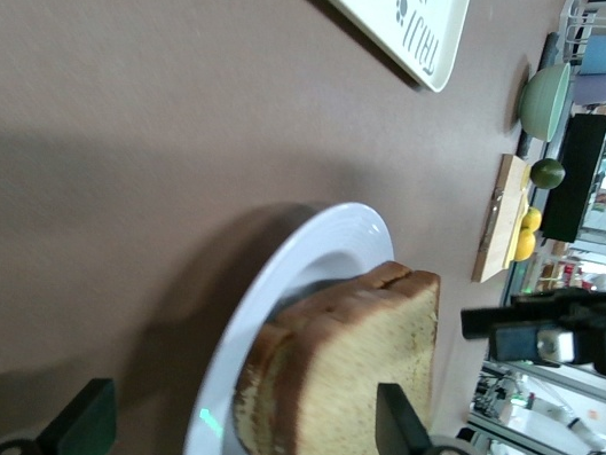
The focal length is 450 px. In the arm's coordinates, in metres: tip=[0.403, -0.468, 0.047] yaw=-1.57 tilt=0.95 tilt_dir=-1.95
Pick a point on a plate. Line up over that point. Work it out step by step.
Plate: at (343, 242)
Where the gripper would land: (145, 350)
Offset right in the picture ≈ 0.120 m
Offset up in the picture ≈ 0.017 m
Picture right, in the arm's axes = (cos(yaw), sin(yaw)) = (cos(-1.57), sin(-1.57)) = (0.001, -1.000)
Picture up, in the arm's axes = (-sin(yaw), cos(yaw)) = (1.000, 0.001)
Move = offset right × picture right + offset up × picture up = 0.120 × (0.001, -1.000) + 0.017 × (1.000, 0.001) = (0.017, -0.120) m
Goal = tip + move = (0.403, -0.468) + (0.017, -0.120) = (0.420, -0.588) m
Distance to move = √(0.017² + (-0.120)²) = 0.121 m
Lined up already (within 0.02 m)? 0.121 ≥ 0.02, so no
